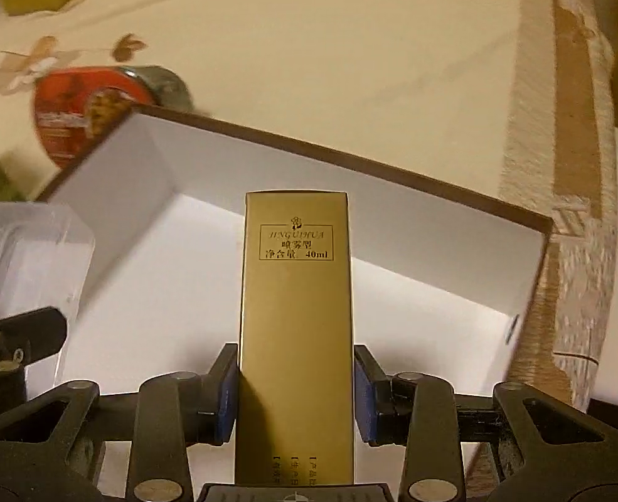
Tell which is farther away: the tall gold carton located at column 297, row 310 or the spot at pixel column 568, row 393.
The spot at pixel column 568, row 393

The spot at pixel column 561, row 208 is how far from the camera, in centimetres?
~38 centimetres

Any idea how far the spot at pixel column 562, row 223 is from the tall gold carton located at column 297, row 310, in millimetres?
~334 millimetres

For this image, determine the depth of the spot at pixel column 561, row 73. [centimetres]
~49 centimetres

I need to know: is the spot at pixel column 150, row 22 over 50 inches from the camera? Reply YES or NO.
NO

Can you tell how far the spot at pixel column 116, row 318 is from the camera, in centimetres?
~38 centimetres

